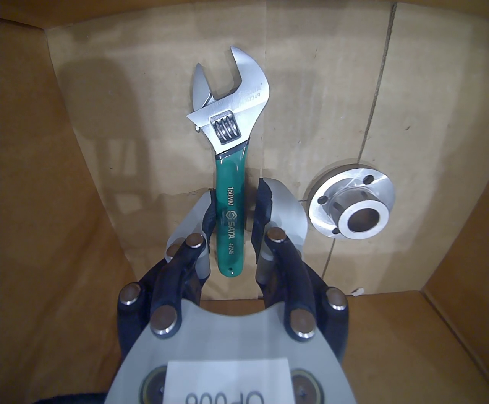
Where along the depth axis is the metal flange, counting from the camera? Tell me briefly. Along the camera's viewing axis, the metal flange is 10.2cm out.
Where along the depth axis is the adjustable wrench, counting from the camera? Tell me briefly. Along the camera's viewing axis, the adjustable wrench is 9.8cm out.
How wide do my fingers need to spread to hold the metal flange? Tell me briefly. Width-wise, the metal flange comes in at 5.5cm.
